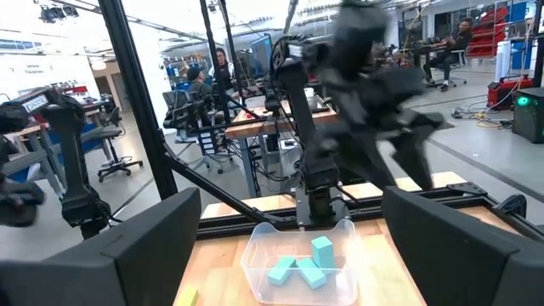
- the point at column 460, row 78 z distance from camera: 5.833 metres
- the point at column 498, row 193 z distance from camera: 2.116 metres
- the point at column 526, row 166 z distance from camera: 2.422 metres
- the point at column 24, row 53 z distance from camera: 4.165 metres
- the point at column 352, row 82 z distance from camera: 0.364 metres
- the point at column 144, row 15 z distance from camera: 4.481 metres
